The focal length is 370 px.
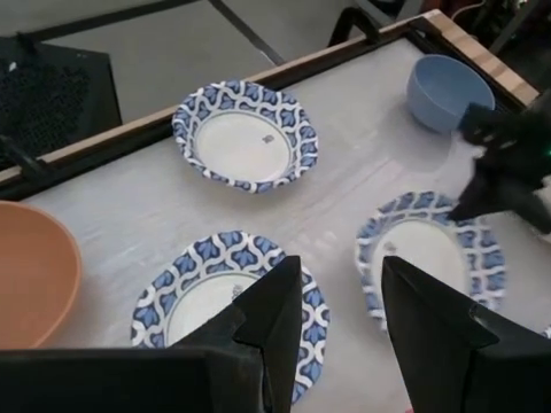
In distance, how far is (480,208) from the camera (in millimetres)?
404

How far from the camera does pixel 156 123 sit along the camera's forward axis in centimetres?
51.6

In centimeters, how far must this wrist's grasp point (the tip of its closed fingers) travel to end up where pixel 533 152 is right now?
33.5

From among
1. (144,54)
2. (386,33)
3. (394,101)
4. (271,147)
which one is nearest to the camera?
(271,147)

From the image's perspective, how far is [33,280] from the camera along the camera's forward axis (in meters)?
0.387

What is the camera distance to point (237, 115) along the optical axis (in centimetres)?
55.7

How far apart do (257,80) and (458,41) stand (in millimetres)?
540

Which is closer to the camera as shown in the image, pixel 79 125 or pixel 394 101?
pixel 394 101

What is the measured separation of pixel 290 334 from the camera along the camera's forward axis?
8.2 cm

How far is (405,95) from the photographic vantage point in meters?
0.687

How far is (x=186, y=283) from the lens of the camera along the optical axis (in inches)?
15.74

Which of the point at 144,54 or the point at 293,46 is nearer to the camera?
the point at 144,54

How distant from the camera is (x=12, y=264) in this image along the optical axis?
38.7 centimetres

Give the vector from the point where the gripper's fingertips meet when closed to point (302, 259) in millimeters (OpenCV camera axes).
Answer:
(15, 47, 357)

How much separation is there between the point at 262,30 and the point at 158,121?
1845mm

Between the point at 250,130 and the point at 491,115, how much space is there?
32.3 centimetres

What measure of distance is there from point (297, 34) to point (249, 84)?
185.6cm

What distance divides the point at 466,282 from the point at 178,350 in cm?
50.8

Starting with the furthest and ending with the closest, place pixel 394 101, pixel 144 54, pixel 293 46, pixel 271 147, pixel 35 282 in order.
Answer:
pixel 293 46
pixel 144 54
pixel 394 101
pixel 271 147
pixel 35 282

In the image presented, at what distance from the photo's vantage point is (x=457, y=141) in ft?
2.135

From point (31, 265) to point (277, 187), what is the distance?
0.945 feet

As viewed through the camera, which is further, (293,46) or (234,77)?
(293,46)

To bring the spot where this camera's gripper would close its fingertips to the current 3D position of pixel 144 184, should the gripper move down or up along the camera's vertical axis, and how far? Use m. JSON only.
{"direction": "up", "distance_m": 0.047}

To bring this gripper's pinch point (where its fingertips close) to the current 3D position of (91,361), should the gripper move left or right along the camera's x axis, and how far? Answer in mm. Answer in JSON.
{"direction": "left", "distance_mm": 37}

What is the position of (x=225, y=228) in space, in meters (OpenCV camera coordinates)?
(-0.060, 0.028, 0.465)

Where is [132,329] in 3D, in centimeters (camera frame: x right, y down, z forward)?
(-12.9, 11.2, 34.8)

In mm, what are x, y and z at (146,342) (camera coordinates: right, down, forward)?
(-116, 123, 346)
